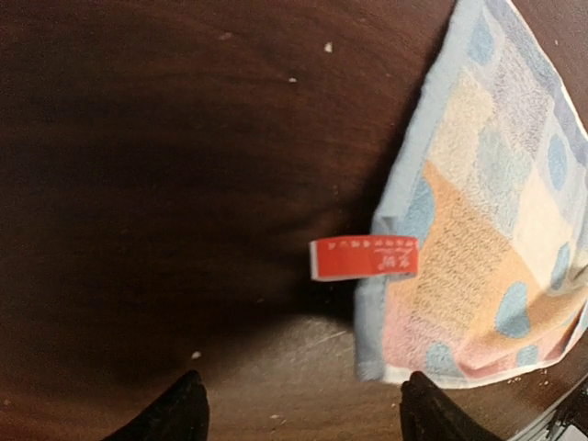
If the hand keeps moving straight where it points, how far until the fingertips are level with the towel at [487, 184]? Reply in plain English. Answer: 8.4cm more.
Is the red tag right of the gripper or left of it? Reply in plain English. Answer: The red tag? right.
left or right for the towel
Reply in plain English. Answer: That's right.
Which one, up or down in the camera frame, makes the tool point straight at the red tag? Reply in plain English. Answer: Up.
